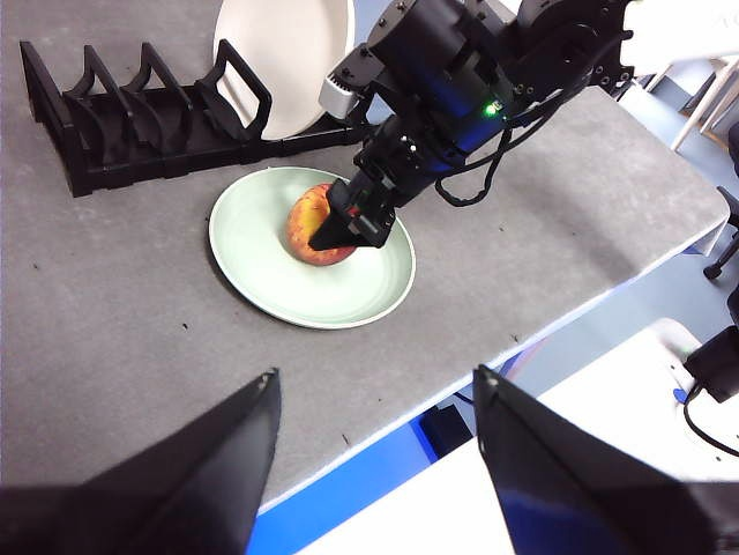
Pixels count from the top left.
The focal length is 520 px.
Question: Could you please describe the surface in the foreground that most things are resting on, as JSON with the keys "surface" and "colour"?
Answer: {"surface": "tabletop", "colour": "grey"}

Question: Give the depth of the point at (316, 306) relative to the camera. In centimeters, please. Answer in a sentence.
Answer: It's roughly 47.6 cm from the lens.

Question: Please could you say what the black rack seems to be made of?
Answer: Black plastic, it seems

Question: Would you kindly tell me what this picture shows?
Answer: A black robot arm is gripping a red and yellow apple on a pale green plate, with a black rack holding another plate nearby on a grey table.

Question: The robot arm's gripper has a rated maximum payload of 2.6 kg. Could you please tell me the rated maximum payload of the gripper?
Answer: The gripper's rated maximum payload is 2.6 kg.

